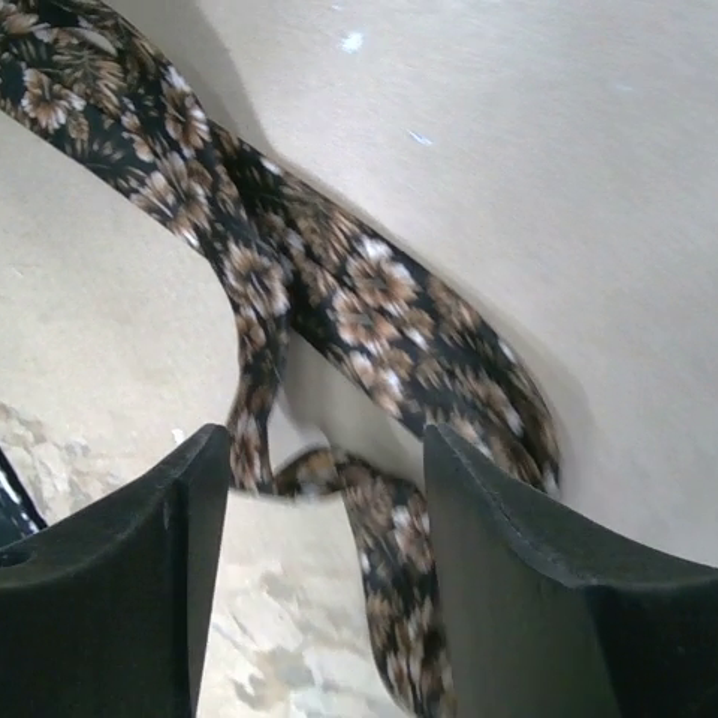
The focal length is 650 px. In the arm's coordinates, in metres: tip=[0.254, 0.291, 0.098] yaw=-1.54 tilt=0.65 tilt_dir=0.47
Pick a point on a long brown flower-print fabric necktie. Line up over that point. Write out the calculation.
Long brown flower-print fabric necktie: pixel (48, 56)
Where the gripper would land: (404, 339)
Error right in the picture ≈ -0.130 m
Error up in the picture ≈ 0.095 m
Picture right, in the arm's axes = (cos(yaw), sin(yaw)) = (cos(-1.54), sin(-1.54)) = (0.031, -1.000)
Picture up, in the arm's axes = (-sin(yaw), cos(yaw)) = (1.000, 0.031)
Move = error right * picture right + error up * picture up = -0.130 * (0.031, -1.000) + 0.095 * (1.000, 0.031) = (0.091, 0.133) m
New position = tip + move = (0.254, 0.291) + (0.091, 0.133) = (0.345, 0.424) m
Length of the move = sqrt(0.091^2 + 0.133^2) = 0.161 m
Lined up before moving (within 0.02 m)? 0.161 >= 0.02, so no
